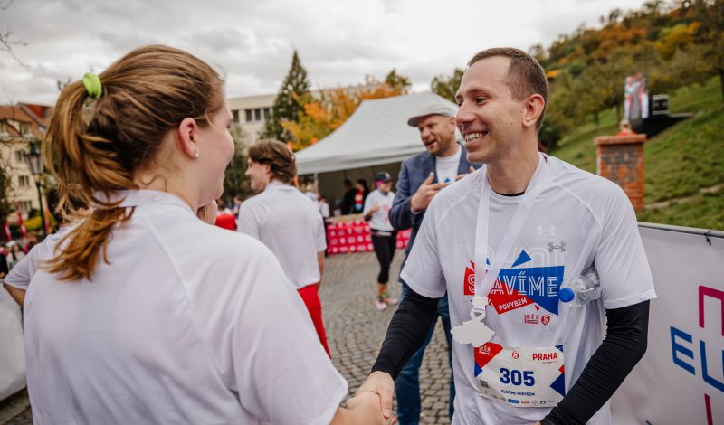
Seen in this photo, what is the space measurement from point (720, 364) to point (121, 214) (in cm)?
228

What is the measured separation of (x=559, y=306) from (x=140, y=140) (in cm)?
136

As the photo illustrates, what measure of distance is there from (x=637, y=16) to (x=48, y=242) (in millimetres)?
49740

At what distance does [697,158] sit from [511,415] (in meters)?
10.7

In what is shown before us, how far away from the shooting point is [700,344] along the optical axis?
2061mm

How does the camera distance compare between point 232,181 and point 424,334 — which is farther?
point 232,181

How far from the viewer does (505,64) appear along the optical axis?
1763 millimetres

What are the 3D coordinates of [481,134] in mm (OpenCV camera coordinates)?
(454, -296, 1771)

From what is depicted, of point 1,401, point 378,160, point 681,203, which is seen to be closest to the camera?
point 1,401

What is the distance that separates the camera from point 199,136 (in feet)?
3.61

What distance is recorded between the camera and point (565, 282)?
1562mm

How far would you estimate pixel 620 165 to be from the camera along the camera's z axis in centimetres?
805

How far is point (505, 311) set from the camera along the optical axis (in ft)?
5.34

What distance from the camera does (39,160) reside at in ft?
40.1

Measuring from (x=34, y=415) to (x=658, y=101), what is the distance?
16.4 metres

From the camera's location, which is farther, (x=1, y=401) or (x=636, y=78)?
(x=636, y=78)

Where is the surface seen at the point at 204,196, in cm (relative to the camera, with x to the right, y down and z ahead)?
(-39, -4, 116)

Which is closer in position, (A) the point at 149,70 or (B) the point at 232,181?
(A) the point at 149,70

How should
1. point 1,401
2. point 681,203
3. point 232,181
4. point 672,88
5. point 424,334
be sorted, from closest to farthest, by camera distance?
point 424,334
point 1,401
point 681,203
point 672,88
point 232,181

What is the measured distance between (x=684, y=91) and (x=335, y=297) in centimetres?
1858

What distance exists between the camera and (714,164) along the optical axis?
905 centimetres

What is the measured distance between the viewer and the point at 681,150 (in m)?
11.0

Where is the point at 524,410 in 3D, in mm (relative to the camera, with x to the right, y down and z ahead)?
(562, 684, 1618)
